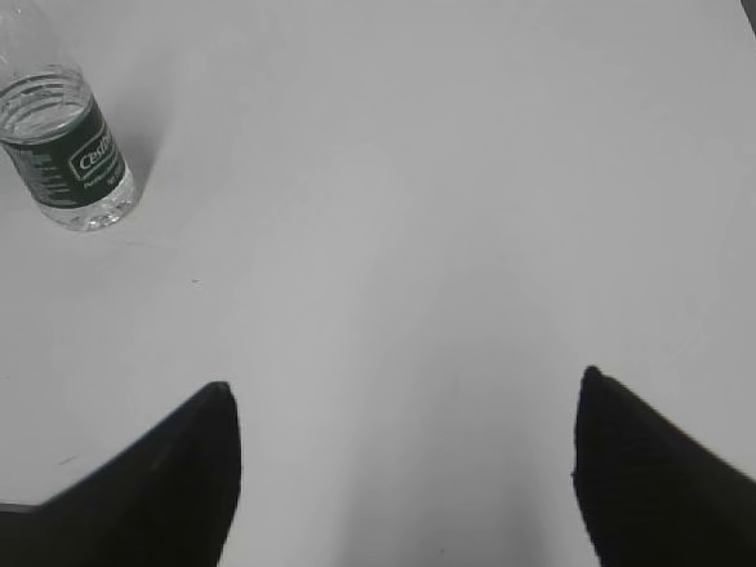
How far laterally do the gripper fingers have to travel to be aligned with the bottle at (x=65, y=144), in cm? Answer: 18.4 cm left
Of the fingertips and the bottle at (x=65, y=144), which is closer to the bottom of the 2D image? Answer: the fingertips
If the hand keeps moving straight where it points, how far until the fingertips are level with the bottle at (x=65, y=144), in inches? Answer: 10.1 in
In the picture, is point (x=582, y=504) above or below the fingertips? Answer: below
